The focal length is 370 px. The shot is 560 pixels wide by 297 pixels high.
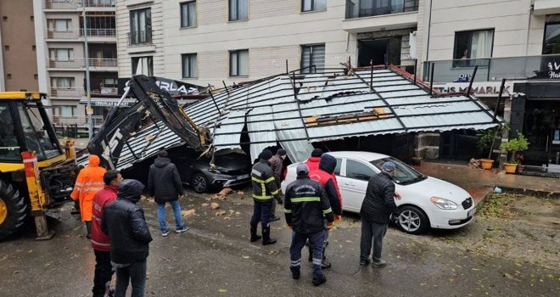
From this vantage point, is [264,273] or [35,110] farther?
[35,110]

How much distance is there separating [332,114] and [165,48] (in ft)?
57.0

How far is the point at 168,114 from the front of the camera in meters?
9.73

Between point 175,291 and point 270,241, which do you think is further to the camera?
point 270,241

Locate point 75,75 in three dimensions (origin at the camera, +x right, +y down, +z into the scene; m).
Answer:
(-23.86, -8.45, 43.38)

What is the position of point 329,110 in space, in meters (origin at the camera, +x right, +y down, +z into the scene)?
(1.58, -1.20, 11.84)

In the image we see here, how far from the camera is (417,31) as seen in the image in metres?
16.6

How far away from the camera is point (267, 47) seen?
70.0 ft

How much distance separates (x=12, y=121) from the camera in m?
7.29

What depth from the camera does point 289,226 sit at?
5477mm

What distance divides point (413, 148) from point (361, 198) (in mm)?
8684

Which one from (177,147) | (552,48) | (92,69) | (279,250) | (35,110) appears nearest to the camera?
(279,250)

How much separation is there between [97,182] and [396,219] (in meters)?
5.85

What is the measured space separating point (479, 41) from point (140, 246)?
16.3 m

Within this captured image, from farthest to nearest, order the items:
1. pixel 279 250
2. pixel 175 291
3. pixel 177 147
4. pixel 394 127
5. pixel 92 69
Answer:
pixel 92 69 → pixel 177 147 → pixel 394 127 → pixel 279 250 → pixel 175 291

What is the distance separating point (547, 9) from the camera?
13.7m

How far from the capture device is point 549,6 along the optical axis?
13.6 metres

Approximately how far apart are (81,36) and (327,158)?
46138mm

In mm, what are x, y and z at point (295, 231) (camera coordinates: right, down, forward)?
(225, 1188, 5352)

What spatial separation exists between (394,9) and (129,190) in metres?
16.1

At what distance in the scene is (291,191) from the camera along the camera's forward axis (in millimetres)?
5289

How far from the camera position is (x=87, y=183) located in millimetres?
6137

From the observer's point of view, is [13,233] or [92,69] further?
[92,69]
